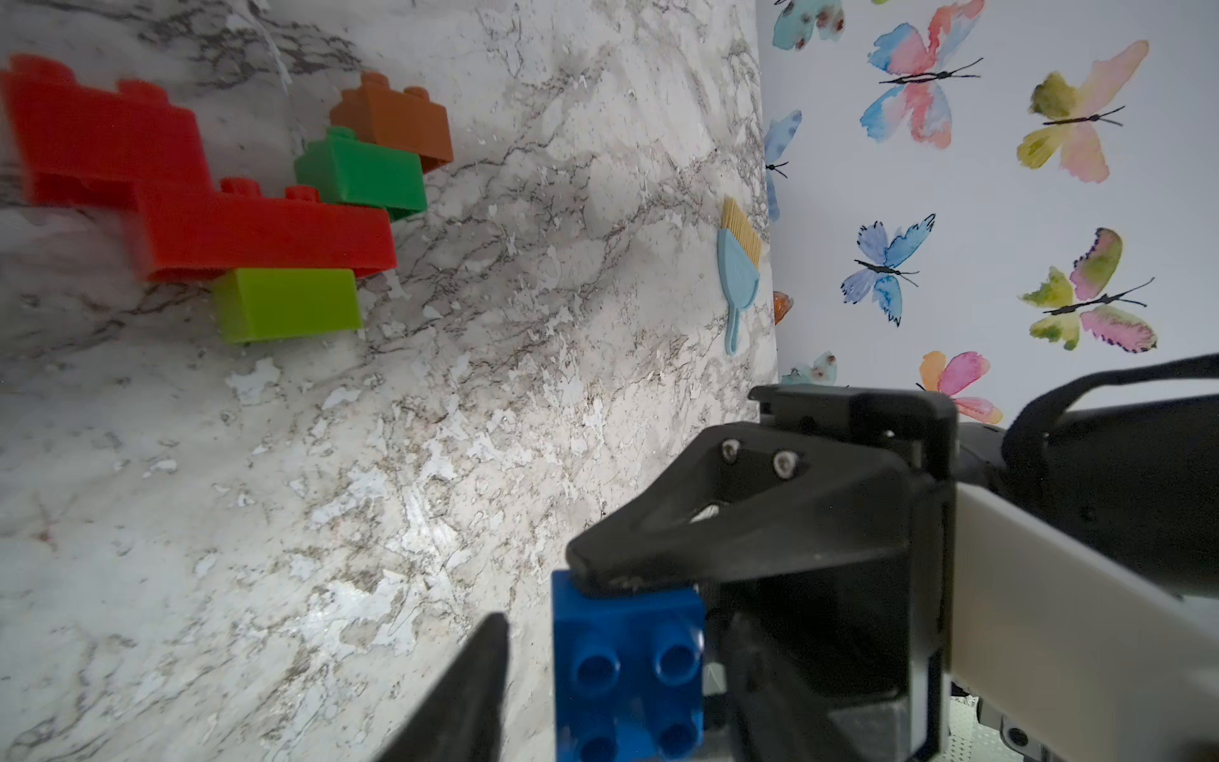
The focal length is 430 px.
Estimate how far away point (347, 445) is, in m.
0.174
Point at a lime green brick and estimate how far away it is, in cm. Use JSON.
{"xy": [268, 303], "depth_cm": 12.7}
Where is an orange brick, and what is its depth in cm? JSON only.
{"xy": [395, 120], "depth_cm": 15.6}
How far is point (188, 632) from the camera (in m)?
0.137
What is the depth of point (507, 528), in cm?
24.4
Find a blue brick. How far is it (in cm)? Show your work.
Location: (628, 644)
Edge pixels: (553, 666), (701, 666)
Size in the image = 701 − 553 = 148 px
Real size ≈ 2.7 cm
Depth = focal length × real size / size in the image = 430 × 2.7 / 148 = 7.8 cm
